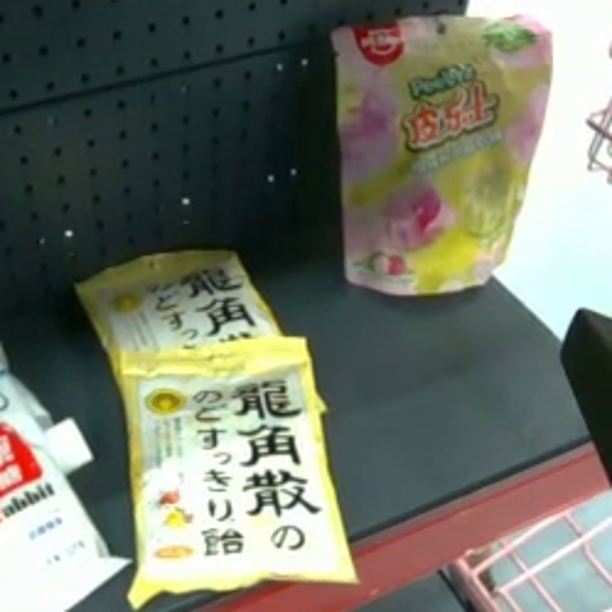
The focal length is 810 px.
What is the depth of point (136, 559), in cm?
48.6
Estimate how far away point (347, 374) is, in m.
0.598
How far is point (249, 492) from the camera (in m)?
0.499
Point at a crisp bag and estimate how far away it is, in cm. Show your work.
Position in the image: (441, 77)
Opposite edges: (440, 19), (455, 289)
Span in the image = √((455 - 440)² + (289 - 19)²) = 270 px
Real span ≈ 20.2 cm
Depth = focal length × real span / span in the image = 810 × 20.2 / 270 = 60.6 cm
